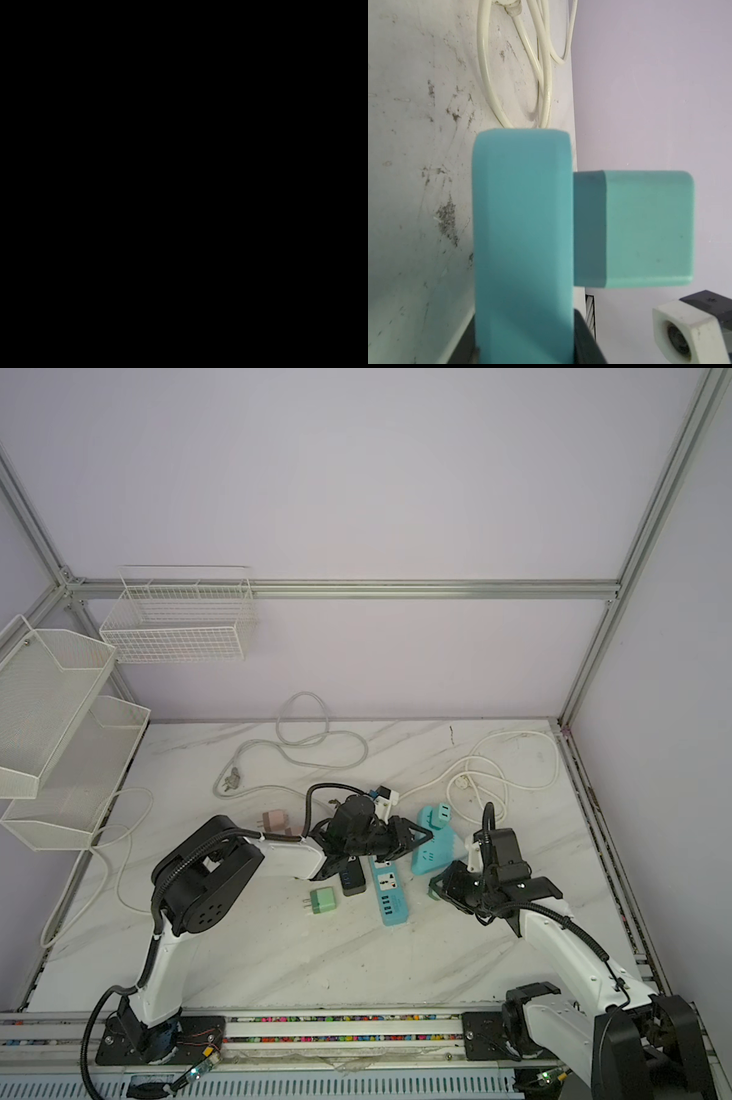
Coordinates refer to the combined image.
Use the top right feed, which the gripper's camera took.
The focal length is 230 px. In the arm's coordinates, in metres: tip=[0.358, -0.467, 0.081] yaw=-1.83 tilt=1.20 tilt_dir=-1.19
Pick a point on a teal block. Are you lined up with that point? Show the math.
Teal block: pixel (633, 228)
Going straight down, the gripper lands at: (416, 304)
Gap right in the picture ≈ 0.001 m
Gap up in the picture ≈ 0.036 m
Picture right, in the arm's axes = (cos(yaw), sin(yaw)) = (cos(-1.83), sin(-1.83)) = (-0.256, -0.967)
Picture up, in the arm's axes = (-sin(yaw), cos(yaw)) = (0.967, -0.256)
Move = gap right · picture right + gap up · picture up = 0.001 · (-0.256, -0.967) + 0.036 · (0.967, -0.256) = (0.035, -0.010) m
New position = tip + move = (0.358, -0.467) + (0.035, -0.010) = (0.393, -0.477) m
Length of the move = √(0.035² + (-0.010)²) = 0.036 m
Lined up (within 0.02 m)? 0.036 ≥ 0.02, so no
